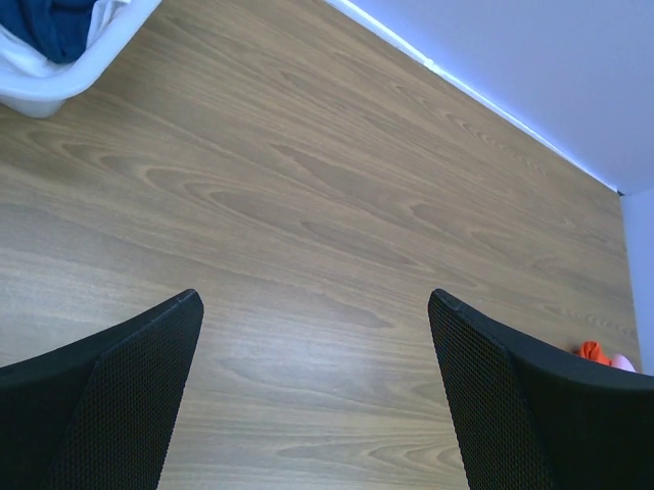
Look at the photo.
Q1. Do you think the surface at (493, 144) or the dark blue garment at (56, 20) is closer to the camera?
A1. The dark blue garment at (56, 20)

Q2. Does the surface at (291, 347) sit beyond the 20 cm mark from the camera? Write 1 for yes and 0 for no.
A2. 1

Q3. At what distance from the camera does the surface at (79, 48) appear?
A3. 27.0 cm

Q4. Where along the depth axis is the surface at (354, 203), counting from the camera?
A4. 45.2 cm

Q5. What's the distance from my viewpoint to the surface at (142, 149)?
A5. 34.7 cm

